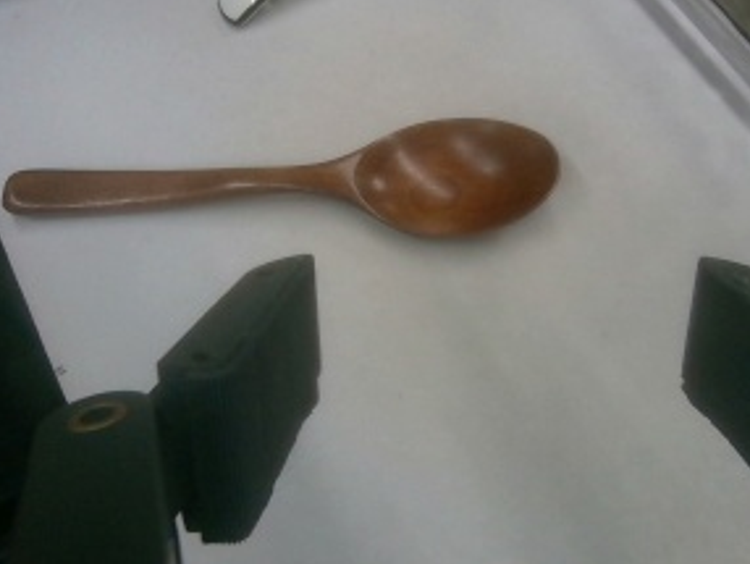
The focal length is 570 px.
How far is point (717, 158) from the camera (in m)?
0.201
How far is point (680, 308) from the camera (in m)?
0.187
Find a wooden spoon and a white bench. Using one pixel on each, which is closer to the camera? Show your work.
Wooden spoon: pixel (447, 174), depth ≈ 17.8 cm
White bench: pixel (680, 174), depth ≈ 20.0 cm
Depths: 17.8 < 20.0
Answer: wooden spoon
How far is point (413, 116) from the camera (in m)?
0.205
